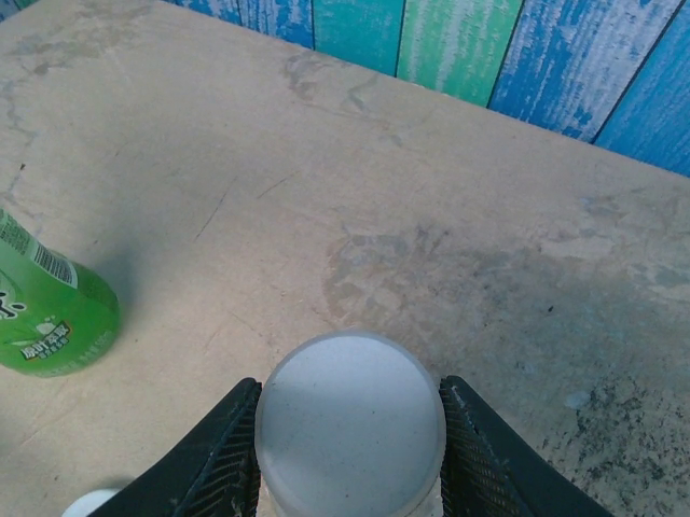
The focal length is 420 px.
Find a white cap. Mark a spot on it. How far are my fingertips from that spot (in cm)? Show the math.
Where the fingertips would meet: at (351, 399), depth: about 9.6 cm
White cap: at (350, 422), depth: about 8.4 cm
Ahead = object depth - fingertip depth = 8.4 - 9.6 = -1.2 cm
Right of the fingertips: about 0.0 cm
Down from the fingertips: about 0.1 cm
Total distance = sqrt(ahead^2 + right^2 + down^2) = sqrt((-1.2)^2 + 0.0^2 + 0.1^2) = 1.2 cm
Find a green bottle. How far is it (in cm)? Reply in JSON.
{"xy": [58, 309], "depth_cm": 21.7}
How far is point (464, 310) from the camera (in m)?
0.271
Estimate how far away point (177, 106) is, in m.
0.380
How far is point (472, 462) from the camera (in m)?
0.075
